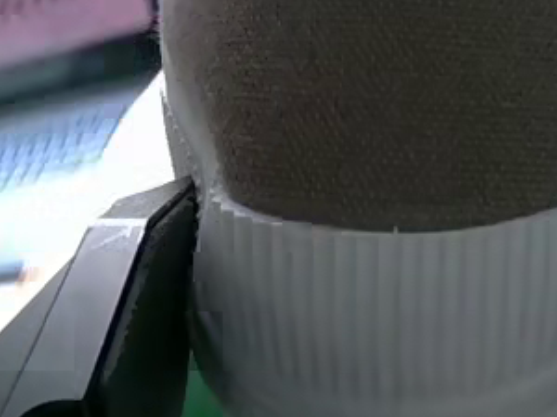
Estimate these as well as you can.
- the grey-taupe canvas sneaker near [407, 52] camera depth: 6.8cm
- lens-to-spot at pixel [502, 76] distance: 6.8cm
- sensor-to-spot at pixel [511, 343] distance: 7.3cm
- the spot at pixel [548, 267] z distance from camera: 7.2cm
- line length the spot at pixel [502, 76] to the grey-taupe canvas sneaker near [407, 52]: 0.9cm
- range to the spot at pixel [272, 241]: 7.4cm
